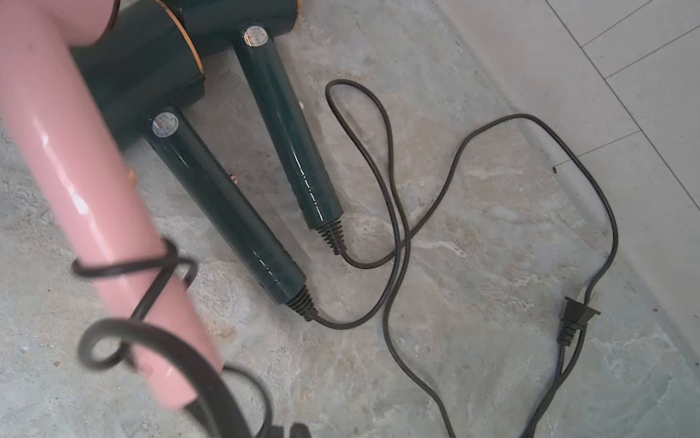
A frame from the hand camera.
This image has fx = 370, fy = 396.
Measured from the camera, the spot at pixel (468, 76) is 18in away.
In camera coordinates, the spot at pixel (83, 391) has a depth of 9in.
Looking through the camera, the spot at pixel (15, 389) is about 9in away.
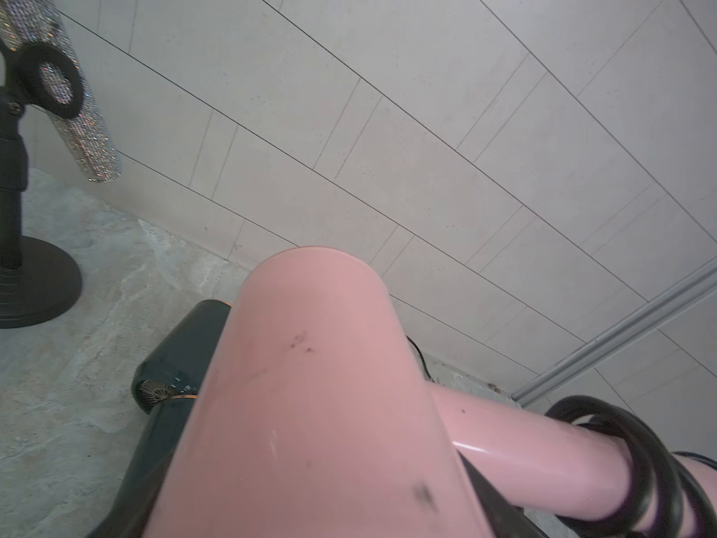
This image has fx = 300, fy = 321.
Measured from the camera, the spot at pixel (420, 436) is 3in away.
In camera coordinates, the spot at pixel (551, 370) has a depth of 31in.
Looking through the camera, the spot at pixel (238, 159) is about 17in away.
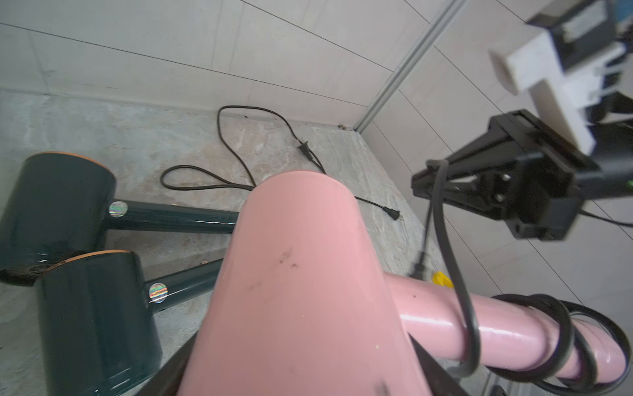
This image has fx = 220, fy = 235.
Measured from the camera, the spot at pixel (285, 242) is 3in away.
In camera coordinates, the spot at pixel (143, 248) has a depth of 10in.
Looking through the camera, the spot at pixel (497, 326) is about 6in away.
